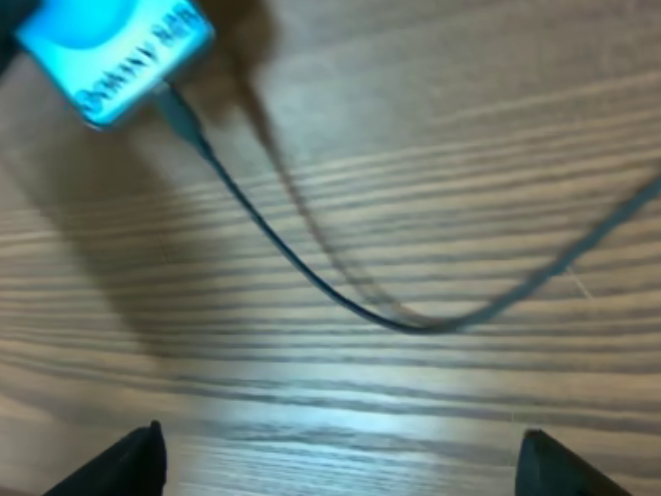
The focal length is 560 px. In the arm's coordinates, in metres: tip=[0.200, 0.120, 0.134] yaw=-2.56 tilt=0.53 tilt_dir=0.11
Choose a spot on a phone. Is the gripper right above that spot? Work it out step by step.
Phone: at (120, 28)
Where the gripper would land: (512, 277)
Offset right in the picture ≈ -0.156 m
Offset up in the picture ≈ 0.098 m
Picture right, in the arm's axes = (cos(yaw), sin(yaw)) = (cos(-2.56), sin(-2.56)) = (-0.836, -0.549)
Picture up, in the arm's axes = (-sin(yaw), cos(yaw)) = (0.549, -0.836)
Move = offset right × picture right + offset up × picture up = -0.156 × (-0.836, -0.549) + 0.098 × (0.549, -0.836) = (0.184, 0.004) m
New position = tip + move = (0.200, 0.120) + (0.184, 0.004) = (0.384, 0.124) m
Length of the move = √(0.184² + 0.004²) = 0.184 m
Lined up (within 0.02 m)? 0.184 ≥ 0.02, so no
